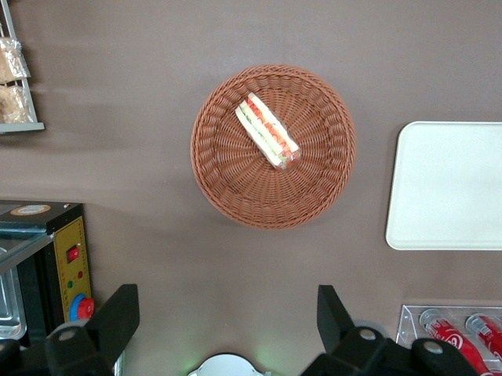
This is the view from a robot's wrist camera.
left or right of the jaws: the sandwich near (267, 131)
right

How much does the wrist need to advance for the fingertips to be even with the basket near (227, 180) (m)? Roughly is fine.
0.44 metres

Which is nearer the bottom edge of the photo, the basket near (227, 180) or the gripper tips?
the gripper tips

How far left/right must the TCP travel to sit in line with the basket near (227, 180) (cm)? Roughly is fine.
left by 4 centimetres

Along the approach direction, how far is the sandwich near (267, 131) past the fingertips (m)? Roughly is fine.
0.34 metres

